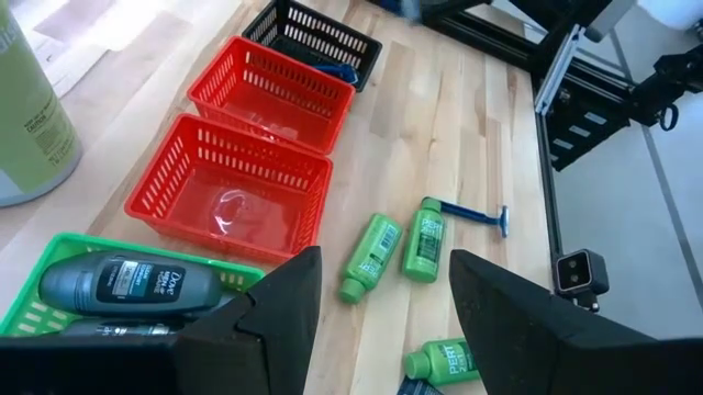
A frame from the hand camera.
Compared with the jaws, is the dark grey tube at pixel column 122, row 281 on the left or the right? Format: JSON
=> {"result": "left"}
Robot, how far forward along the gripper's pointing direction is the dark grey tube at pixel column 122, row 281 from your fingertips? [meters] Format: JSON
=> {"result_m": 0.105}
In the robot's wrist image, does the tool tip move up or down to aim at the dark grey tube at pixel column 122, row 281? Format: JSON
=> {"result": "down"}
